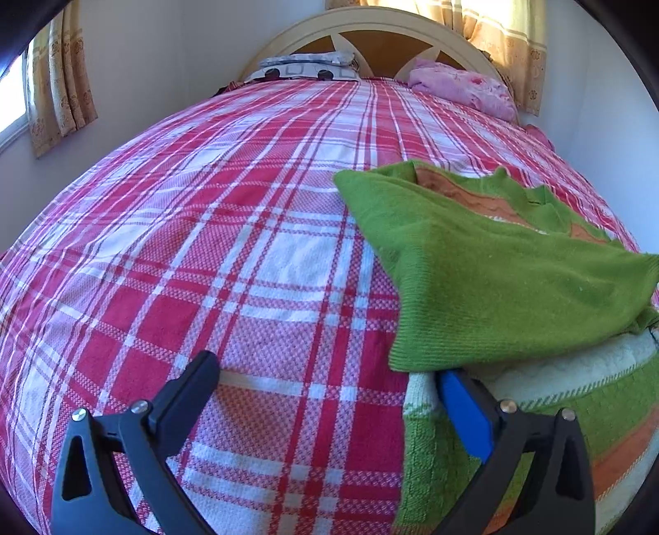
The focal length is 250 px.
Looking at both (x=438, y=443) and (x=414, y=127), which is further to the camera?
(x=414, y=127)

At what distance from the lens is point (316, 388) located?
100mm

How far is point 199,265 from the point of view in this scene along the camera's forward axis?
0.144 m

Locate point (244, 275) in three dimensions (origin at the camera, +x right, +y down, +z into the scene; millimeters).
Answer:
(-44, -2, 139)

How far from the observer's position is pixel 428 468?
0.229 feet

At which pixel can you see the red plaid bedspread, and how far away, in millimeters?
(205, 246), 155 millimeters

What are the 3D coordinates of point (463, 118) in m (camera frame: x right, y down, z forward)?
(0.404, -0.461, 0.521)

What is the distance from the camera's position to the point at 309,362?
0.108 m

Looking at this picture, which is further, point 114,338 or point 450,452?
point 114,338

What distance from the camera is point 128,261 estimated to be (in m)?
0.146

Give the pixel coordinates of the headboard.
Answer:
[370,24]

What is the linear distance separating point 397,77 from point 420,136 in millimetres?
1287

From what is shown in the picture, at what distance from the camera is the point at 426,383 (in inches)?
3.59

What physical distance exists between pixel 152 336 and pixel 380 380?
11.8 centimetres

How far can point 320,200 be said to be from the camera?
0.624 feet

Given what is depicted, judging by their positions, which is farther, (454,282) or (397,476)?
(454,282)

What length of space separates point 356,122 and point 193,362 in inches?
15.68

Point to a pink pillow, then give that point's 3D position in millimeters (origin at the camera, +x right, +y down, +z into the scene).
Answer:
(461, 88), at (653, -899, 783)

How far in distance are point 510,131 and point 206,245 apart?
3.322 feet

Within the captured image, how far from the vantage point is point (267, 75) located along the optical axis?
3.073ft

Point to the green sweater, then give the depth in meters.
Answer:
(494, 280), 0.112 meters
